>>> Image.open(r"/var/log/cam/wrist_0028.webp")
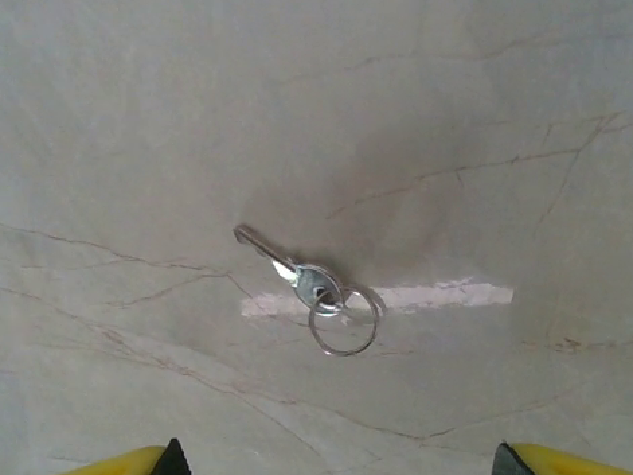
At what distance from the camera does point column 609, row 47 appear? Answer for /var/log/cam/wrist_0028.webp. about 8.4 cm
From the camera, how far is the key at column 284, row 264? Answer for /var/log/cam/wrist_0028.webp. about 12.1 cm
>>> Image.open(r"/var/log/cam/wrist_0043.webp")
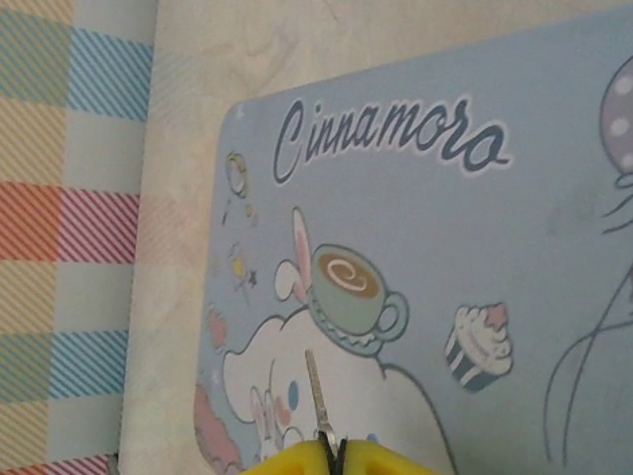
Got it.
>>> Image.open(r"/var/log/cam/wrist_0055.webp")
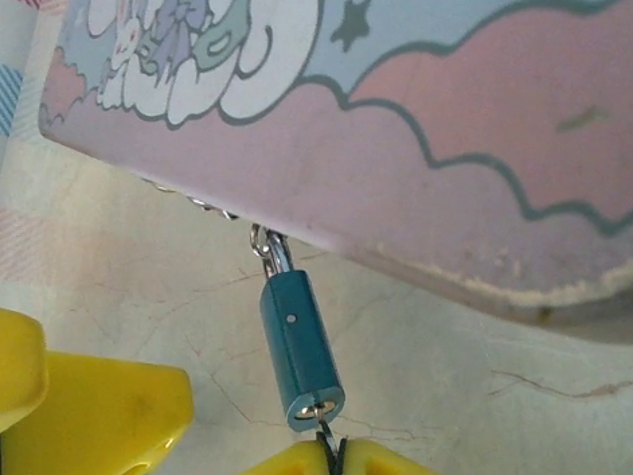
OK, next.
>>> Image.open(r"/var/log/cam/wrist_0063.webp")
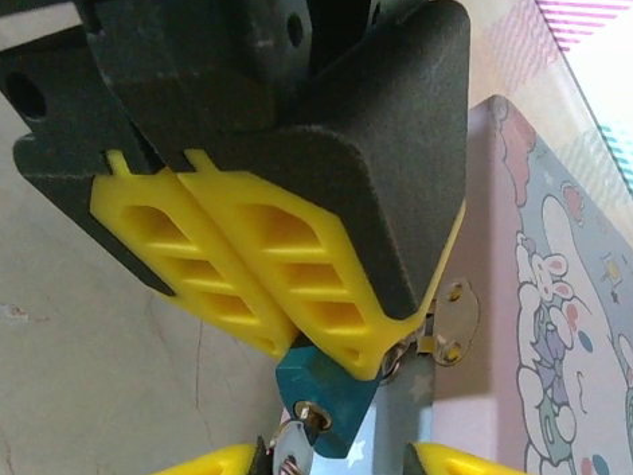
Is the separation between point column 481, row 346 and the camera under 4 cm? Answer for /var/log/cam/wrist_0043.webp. no
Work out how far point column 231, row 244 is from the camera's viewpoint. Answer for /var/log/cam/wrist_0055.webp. about 20.5 cm
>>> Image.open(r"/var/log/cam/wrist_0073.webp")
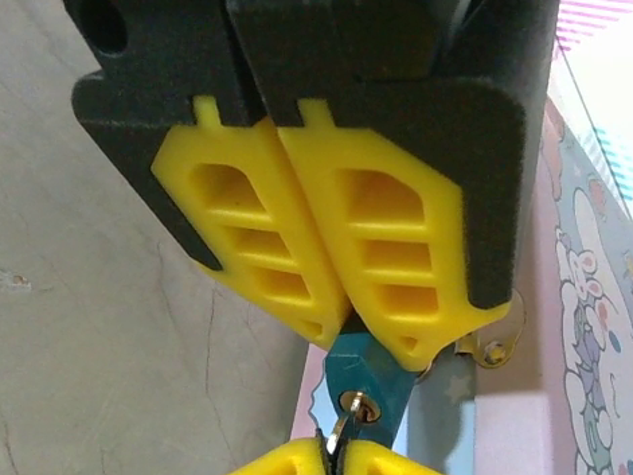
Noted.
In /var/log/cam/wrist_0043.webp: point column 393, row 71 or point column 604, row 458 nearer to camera point column 604, row 458
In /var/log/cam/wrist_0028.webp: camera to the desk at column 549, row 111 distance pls about 9.1 cm
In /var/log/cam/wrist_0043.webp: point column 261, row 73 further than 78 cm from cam no
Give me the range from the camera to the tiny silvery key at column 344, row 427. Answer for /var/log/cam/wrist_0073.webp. about 9.0 cm
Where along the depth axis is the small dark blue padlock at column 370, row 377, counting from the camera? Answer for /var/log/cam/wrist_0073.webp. about 8.9 cm
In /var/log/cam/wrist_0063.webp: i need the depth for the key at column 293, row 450 about 9.6 cm
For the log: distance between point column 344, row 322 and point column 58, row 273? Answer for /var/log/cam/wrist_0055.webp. about 28.1 cm
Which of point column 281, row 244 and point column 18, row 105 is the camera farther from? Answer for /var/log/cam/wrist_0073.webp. point column 18, row 105
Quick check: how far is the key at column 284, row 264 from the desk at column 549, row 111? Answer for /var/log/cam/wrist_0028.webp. about 6.3 cm
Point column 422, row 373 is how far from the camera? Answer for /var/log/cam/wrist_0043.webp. about 10.0 cm
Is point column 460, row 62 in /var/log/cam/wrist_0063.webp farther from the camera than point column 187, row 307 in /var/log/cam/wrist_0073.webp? no
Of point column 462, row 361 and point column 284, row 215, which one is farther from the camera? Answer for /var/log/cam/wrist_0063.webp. point column 462, row 361
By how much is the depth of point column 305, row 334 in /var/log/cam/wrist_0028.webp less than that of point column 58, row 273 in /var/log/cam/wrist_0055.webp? 23.5 cm
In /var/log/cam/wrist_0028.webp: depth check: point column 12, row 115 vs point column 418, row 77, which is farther point column 12, row 115
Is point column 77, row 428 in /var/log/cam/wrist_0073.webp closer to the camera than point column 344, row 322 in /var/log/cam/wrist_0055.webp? yes
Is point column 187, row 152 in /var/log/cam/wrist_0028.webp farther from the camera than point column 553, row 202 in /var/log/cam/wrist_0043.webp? yes
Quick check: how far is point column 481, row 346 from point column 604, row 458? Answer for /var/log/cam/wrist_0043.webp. about 2.5 cm
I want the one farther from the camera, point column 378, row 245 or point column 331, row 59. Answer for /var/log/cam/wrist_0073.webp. point column 378, row 245
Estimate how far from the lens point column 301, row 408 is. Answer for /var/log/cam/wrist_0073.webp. about 15.3 cm
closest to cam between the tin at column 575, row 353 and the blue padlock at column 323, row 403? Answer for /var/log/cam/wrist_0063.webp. the blue padlock
